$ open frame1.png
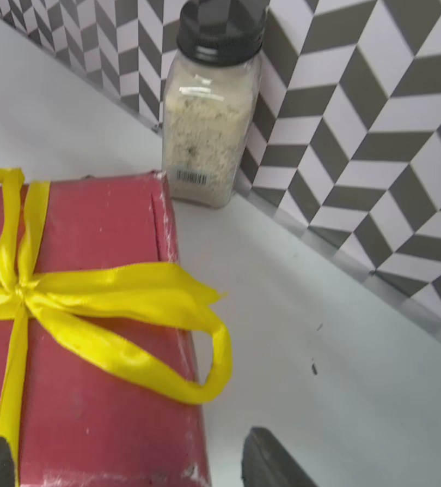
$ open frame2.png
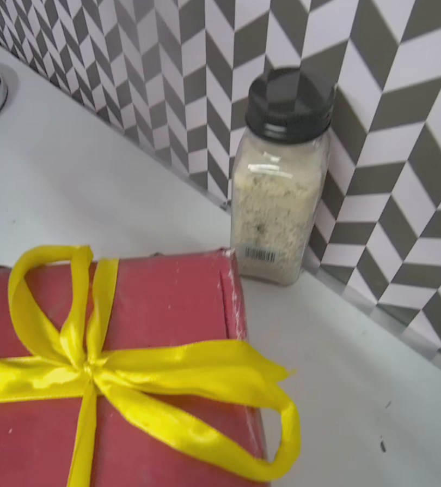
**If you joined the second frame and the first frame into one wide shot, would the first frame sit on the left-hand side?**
No.

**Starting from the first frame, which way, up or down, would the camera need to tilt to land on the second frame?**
Up.

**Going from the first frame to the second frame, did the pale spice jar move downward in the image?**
Yes.

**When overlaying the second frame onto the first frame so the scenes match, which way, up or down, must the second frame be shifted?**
Up.

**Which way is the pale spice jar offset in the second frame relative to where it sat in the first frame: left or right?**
Right.

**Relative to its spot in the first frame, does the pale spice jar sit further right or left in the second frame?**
Right.

